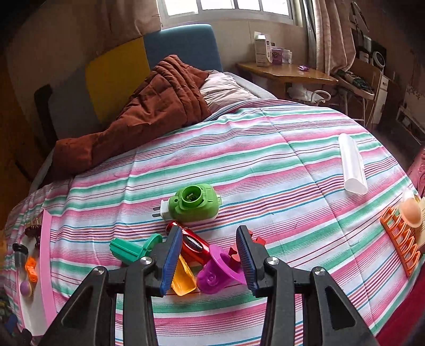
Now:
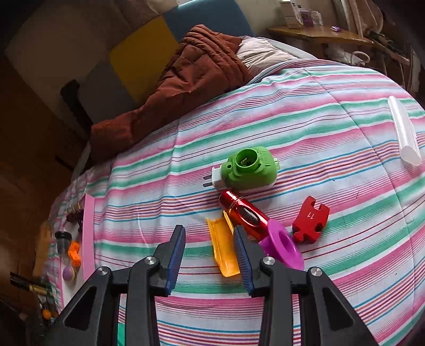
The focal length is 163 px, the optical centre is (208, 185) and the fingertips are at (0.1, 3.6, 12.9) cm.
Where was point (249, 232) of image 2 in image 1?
[193, 258]
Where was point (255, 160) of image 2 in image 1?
[199, 196]
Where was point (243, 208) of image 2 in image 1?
[187, 237]
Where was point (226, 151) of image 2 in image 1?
[176, 185]
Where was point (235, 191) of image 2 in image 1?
[180, 223]
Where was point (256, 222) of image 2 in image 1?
[199, 249]
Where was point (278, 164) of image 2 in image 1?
[220, 200]
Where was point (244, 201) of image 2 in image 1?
[189, 231]
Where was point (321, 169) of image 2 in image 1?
[262, 204]
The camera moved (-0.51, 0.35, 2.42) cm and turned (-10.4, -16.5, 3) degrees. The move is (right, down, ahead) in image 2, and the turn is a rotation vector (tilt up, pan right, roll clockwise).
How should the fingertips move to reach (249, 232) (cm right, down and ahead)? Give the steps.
Same point in image 1: (193, 258)
Lens distortion: small
Without the rotation = (193, 258) rotated by (10.4, 16.5, -3) degrees = (243, 225)
Shift in y = 225 − 232 = -7 px, too small to triangulate
Depth by eye ≈ 15.3 cm
Right of the camera ≈ 4.0 cm
Down from the camera ≈ 4.6 cm
Offset = (right, down, depth) − fingertips = (4.0, 4.6, 15.3) − (0.1, 3.6, 12.9) = (3.9, 1.0, 2.4) cm
Between the fingers? no
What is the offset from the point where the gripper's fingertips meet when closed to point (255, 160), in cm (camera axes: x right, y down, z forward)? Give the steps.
Same point in image 1: (199, 196)
Lens distortion: small
Without the rotation = (199, 196) rotated by (10.4, 16.5, -3) degrees = (247, 165)
Shift in x = 247 − 255 = -8 px, too small to triangulate
Depth by eye ≈ 16.5 cm
Right of the camera ≈ 4.9 cm
Down from the camera ≈ -2.7 cm
Offset = (right, down, depth) − fingertips = (4.9, -2.7, 16.5) − (0.1, 3.6, 12.9) = (4.8, -6.3, 3.6) cm
Between the fingers? no
